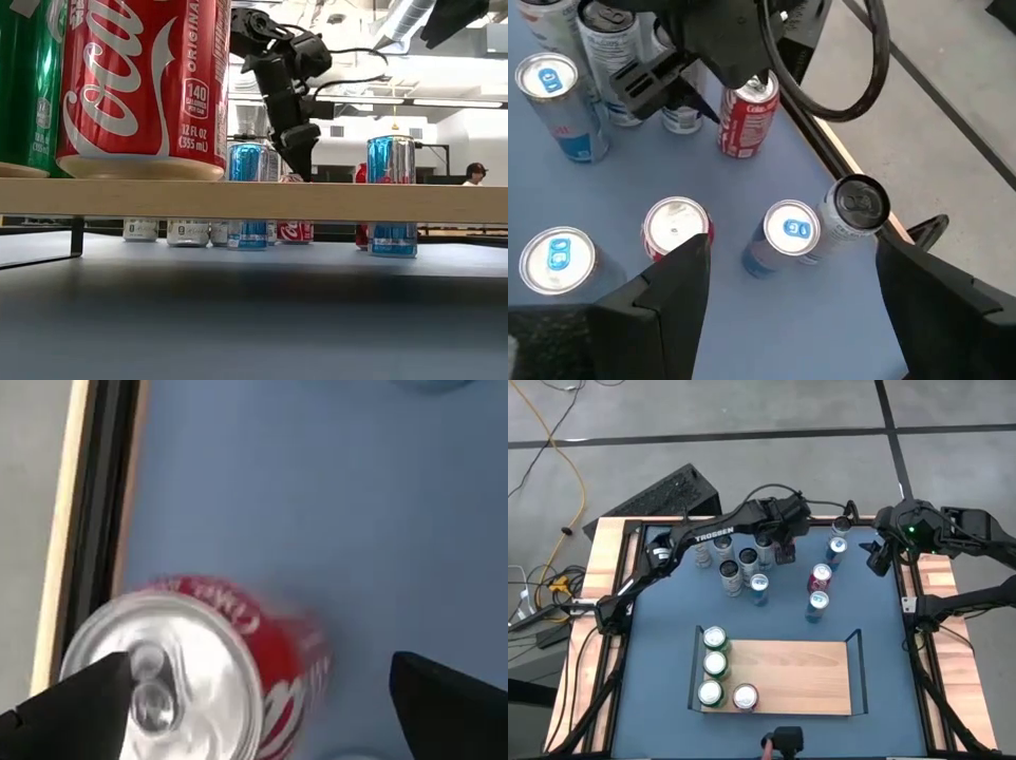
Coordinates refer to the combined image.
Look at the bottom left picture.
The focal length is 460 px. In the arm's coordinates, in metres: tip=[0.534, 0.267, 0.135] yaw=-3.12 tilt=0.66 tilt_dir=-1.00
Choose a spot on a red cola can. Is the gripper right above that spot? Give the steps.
Red cola can: pixel (185, 694)
Where the gripper would land: (260, 670)
Offset right in the image ≈ -0.010 m
Offset up in the image ≈ -0.005 m
Image right, in the arm's axes = (cos(yaw), sin(yaw)) = (cos(-3.12), sin(-3.12)) = (-1.000, -0.022)
Image up, in the arm's axes = (-sin(yaw), cos(yaw)) = (0.022, -1.000)
Move = offset right × image right + offset up × image up = -0.010 × (-1.000, -0.022) + (-0.005) × (0.022, -1.000) = (0.010, 0.005) m
New position = tip + move = (0.534, 0.267) + (0.010, 0.005) = (0.544, 0.272) m
Distance to move = √(0.010² + 0.005²) = 0.011 m
Lined up (within 0.02 m)? 0.011 < 0.02, so yes
